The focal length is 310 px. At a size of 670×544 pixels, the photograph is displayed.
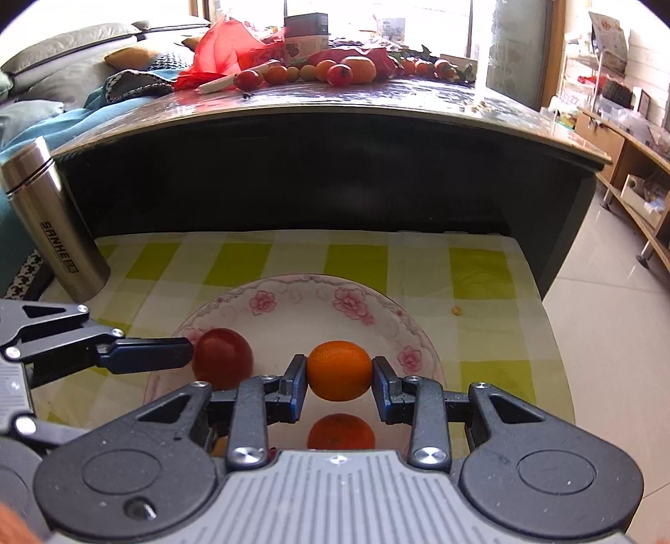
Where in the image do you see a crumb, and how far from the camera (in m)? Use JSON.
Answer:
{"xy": [457, 311], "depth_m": 0.231}

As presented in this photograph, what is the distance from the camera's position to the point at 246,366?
0.180 meters

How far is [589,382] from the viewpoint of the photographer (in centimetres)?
48.0

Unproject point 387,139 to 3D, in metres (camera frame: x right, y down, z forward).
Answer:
(0.040, -0.122, 0.229)

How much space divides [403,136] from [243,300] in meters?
0.179

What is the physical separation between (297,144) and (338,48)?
0.243 m

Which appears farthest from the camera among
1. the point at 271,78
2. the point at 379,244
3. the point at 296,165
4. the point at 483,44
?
the point at 483,44

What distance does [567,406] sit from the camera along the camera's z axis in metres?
0.165

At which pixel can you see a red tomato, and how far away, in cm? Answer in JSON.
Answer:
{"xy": [222, 362], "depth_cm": 17.4}

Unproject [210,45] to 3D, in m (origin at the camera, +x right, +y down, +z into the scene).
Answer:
(-0.239, -0.459, 0.410)

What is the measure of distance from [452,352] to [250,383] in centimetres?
15.9

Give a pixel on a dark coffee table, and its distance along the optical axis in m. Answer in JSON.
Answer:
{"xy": [335, 138], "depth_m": 0.234}

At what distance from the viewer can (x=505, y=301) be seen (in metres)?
0.229

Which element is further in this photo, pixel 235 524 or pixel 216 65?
pixel 216 65

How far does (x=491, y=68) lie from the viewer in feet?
5.962

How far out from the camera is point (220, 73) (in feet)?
1.482

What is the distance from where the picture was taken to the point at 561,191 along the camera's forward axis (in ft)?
0.764

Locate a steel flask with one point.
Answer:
(55,226)

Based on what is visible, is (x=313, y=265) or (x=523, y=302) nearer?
(x=523, y=302)

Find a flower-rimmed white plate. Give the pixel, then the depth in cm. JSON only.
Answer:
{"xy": [302, 301], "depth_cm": 22.6}

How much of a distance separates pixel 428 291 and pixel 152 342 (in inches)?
7.96

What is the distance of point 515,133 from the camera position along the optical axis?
0.643ft
